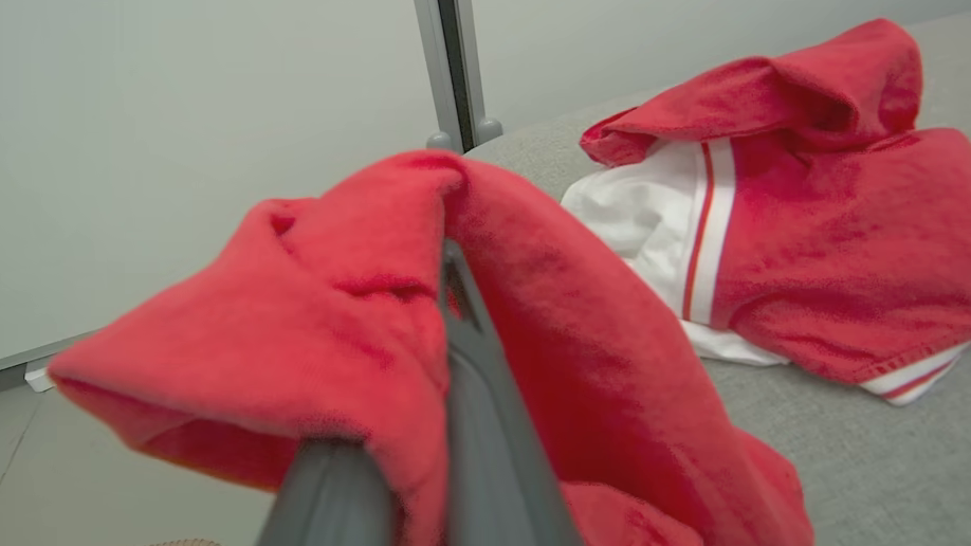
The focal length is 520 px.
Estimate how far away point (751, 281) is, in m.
0.22
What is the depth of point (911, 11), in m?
0.81
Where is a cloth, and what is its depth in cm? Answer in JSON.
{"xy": [803, 218], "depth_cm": 21.4}
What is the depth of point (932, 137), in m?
0.21
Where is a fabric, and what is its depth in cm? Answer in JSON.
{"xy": [953, 486], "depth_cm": 17.6}
